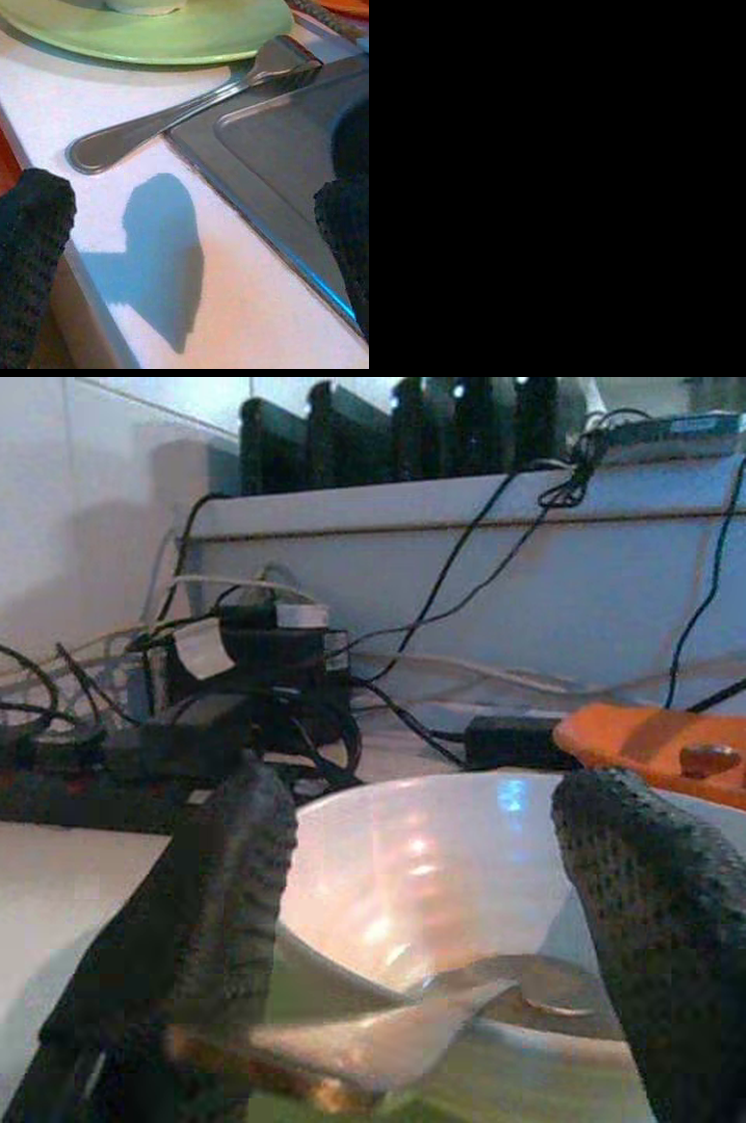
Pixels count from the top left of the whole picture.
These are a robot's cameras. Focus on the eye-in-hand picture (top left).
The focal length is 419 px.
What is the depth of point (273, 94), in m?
0.240
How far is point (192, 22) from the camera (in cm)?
31.0
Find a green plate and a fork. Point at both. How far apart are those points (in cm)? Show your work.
Green plate: at (153, 26), depth ≈ 30.5 cm
Fork: at (185, 110), depth ≈ 22.3 cm
Difference in the image plane ≈ 7.2 cm
Depth difference = 30.5 − 22.3 = 8.2 cm
Distance = √(difference in the image plane² + depth difference²) = √(7.2² + 8.2²) = 10.9 cm
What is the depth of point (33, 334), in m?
0.077
